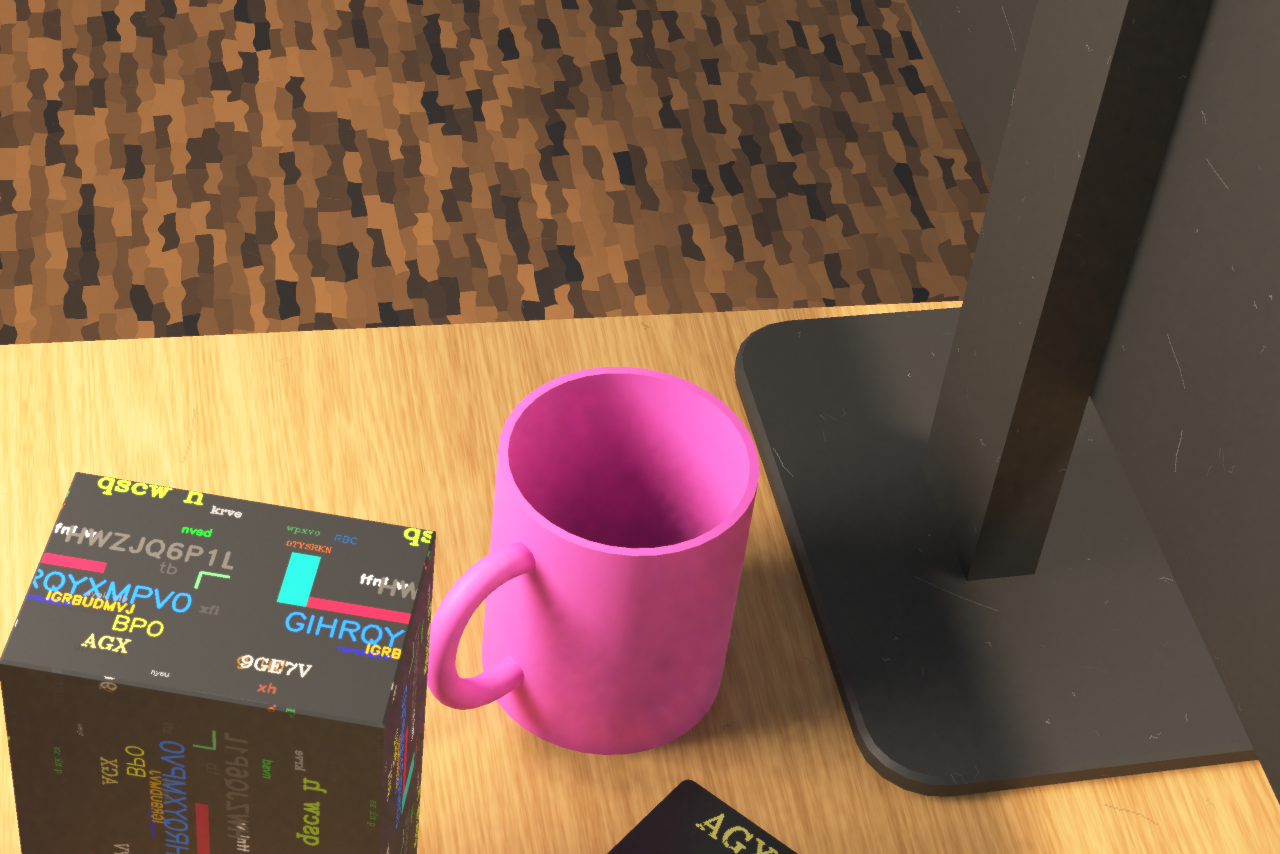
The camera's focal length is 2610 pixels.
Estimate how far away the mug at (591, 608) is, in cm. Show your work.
Physical size: about 12.5 cm
Edges: (545, 740), (675, 376)
Size in pixels = sqrt((675 - 545)^2 + (740 - 376)^2) = 387 px
Depth = focal length * physical size / size in pixels = 2610 * 12.5 / 387 = 84.3 cm
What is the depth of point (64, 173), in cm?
238.7
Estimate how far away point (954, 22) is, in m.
0.944
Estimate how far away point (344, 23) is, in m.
2.585
